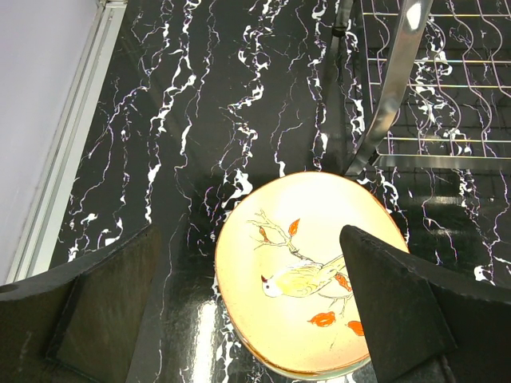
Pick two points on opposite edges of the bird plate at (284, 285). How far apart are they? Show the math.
Physical size: about 21.0 cm
Opposite edges: (270, 367), (337, 175)
Size in pixels = sqrt((337 - 270)^2 + (367 - 175)^2) = 203 px
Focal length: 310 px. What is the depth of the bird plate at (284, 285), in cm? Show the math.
Distance = focal length * physical size / size in pixels = 310 * 21.0 / 203 = 32.1 cm
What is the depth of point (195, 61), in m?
0.49
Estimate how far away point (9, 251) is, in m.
0.42
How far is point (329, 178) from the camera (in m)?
0.34
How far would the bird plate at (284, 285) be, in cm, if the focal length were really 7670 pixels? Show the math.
Distance = focal length * physical size / size in pixels = 7670 * 21.0 / 203 = 793.4 cm
